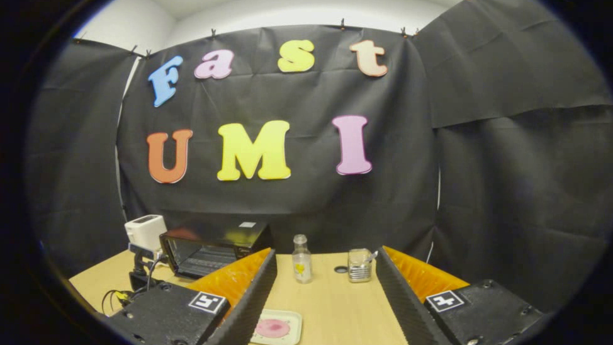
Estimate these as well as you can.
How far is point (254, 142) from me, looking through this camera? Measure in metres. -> 0.949 metres
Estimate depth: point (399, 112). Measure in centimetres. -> 94.1 centimetres
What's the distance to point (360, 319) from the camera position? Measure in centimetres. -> 38.1 centimetres
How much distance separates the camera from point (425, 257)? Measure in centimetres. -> 92.1 centimetres
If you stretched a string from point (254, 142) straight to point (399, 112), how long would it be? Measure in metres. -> 0.762 metres
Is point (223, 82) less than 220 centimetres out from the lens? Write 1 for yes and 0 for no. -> 1
